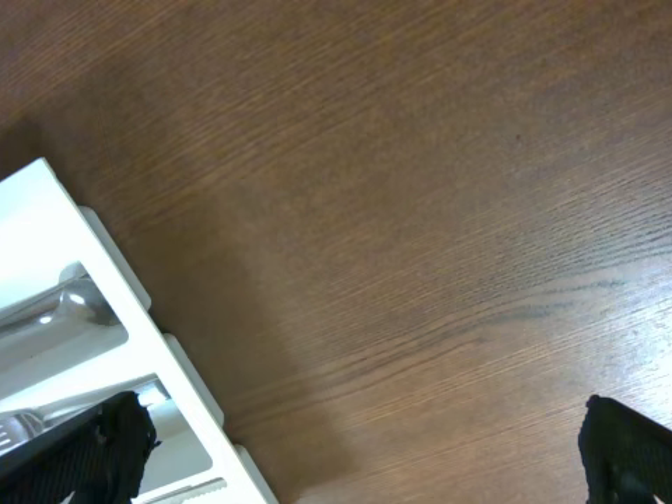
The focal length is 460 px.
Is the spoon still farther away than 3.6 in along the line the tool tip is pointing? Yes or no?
Yes.
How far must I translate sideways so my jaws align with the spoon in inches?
8.6 in left.
